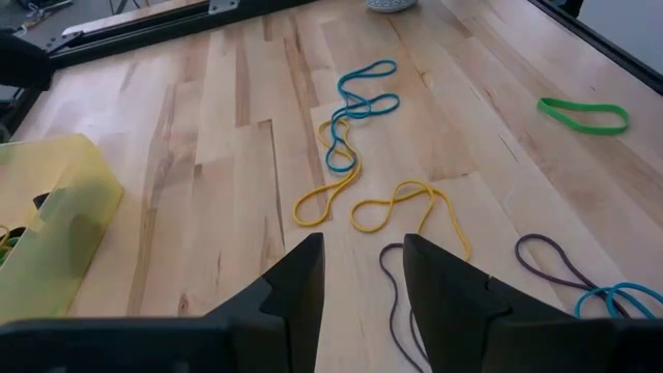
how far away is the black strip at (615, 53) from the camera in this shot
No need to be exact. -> 350 mm
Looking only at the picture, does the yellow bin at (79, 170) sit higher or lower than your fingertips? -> higher
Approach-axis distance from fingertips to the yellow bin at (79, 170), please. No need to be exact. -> 184 mm
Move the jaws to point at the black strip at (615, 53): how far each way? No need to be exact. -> 286 mm right, 71 mm up
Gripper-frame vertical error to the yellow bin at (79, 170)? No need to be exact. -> 29 mm down
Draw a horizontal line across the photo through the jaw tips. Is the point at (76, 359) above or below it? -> below
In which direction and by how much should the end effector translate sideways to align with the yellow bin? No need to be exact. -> 236 mm left
